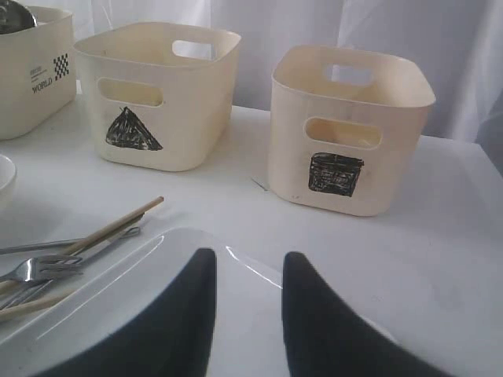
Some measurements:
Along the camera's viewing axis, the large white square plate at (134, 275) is 33.4 cm out.
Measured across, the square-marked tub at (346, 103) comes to 14.6 cm.
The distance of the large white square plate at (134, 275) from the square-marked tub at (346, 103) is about 23.9 cm.
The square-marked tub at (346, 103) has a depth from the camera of 34.9 cm.
